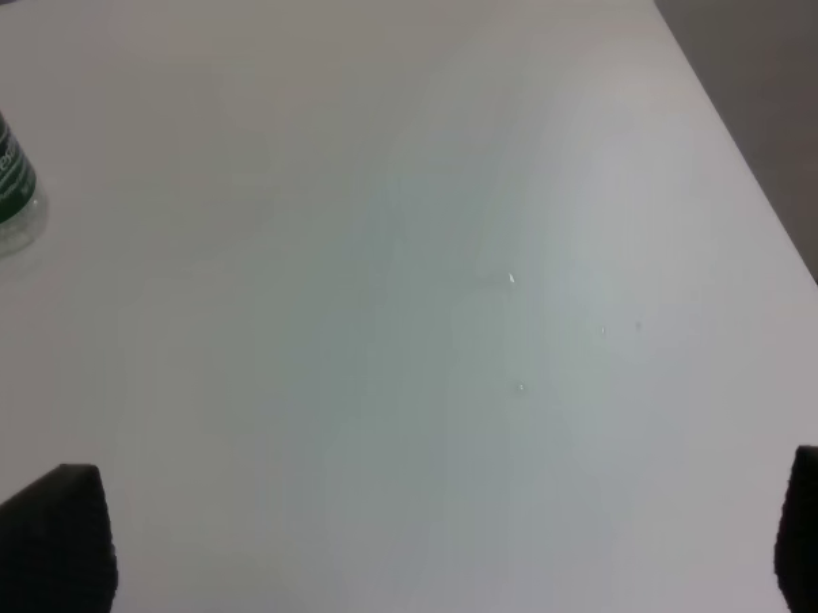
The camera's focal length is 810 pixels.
> What distance separates the bottle seen at x=19, y=197 from the camera? Answer in centimeters.
The depth is 45.0 cm.
> Please report the left/right offset of the bottle seen at x=19, y=197 from the gripper. Answer in centimeters.
That's 22.4 cm to the left.
